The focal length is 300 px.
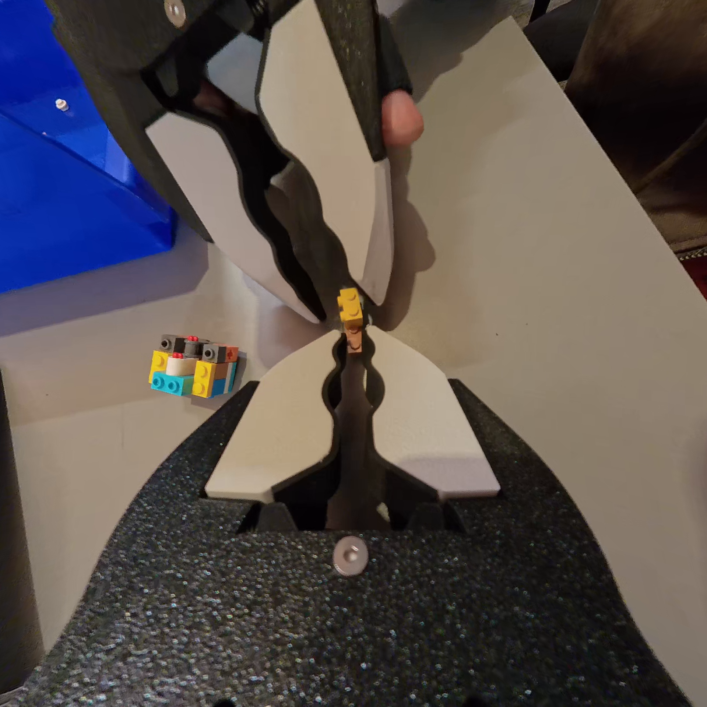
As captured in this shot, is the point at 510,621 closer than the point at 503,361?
Yes

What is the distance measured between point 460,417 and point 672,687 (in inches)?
2.03

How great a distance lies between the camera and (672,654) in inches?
4.13

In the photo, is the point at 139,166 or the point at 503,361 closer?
the point at 139,166

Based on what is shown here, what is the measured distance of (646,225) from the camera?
149mm

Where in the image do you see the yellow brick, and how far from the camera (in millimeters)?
[350, 309], 134 millimeters

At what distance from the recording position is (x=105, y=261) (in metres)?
0.183

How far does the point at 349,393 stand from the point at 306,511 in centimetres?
5.6

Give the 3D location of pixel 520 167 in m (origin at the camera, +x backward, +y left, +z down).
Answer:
(-0.168, -0.095, -0.105)

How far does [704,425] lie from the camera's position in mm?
122

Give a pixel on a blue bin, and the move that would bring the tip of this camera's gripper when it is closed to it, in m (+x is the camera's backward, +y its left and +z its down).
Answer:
[57, 191], offset (0.015, 0.128, -0.061)

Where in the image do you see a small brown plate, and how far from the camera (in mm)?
(354, 340), 143 mm

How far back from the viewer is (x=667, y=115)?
0.161 metres

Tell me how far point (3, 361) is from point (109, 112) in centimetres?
17.6

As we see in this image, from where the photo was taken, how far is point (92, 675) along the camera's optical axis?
3.8 centimetres

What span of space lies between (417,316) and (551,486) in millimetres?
101

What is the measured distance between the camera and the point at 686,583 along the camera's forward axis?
110 mm

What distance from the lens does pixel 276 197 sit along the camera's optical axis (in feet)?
0.615

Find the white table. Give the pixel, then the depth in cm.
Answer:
(535, 344), 14.1 cm

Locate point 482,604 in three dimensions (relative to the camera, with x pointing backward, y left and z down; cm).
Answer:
(-4.4, -1.9, 3.8)

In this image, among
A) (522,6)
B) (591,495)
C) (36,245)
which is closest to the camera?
(591,495)
